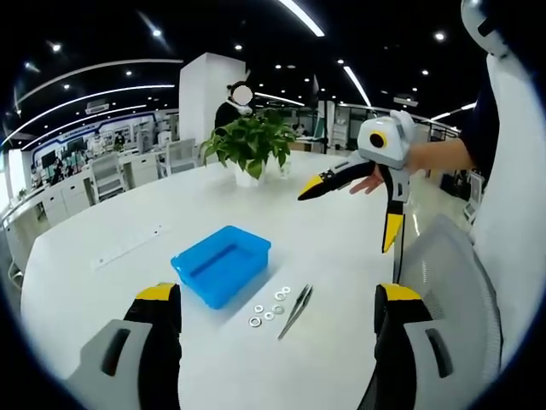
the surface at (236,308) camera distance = 25.8 cm.
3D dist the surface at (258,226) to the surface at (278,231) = 5.9 cm.
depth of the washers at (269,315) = 25.0 cm.
